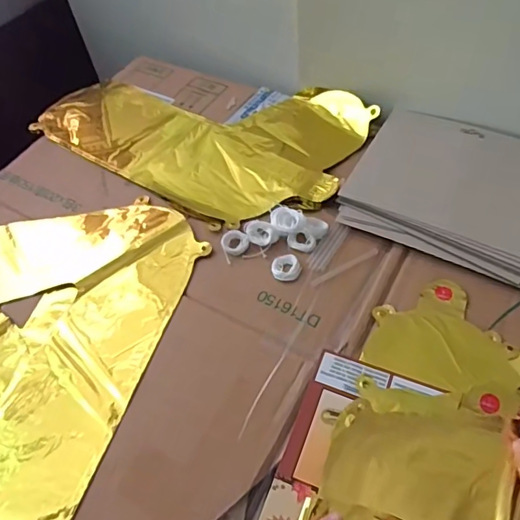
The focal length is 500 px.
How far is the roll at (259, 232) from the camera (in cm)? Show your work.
Edge pixels: (244, 232), (279, 232)
Real size ≈ 3.6 cm
Size in the image = 279 - 244 = 35 px
Depth = focal length × real size / size in the image = 500 × 3.6 / 35 = 51.4 cm
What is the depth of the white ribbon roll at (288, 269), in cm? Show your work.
Edge pixels: (270, 268), (301, 268)
Real size ≈ 3.0 cm
Size in the image = 301 - 270 = 31 px
Depth = focal length × real size / size in the image = 500 × 3.0 / 31 = 48.4 cm
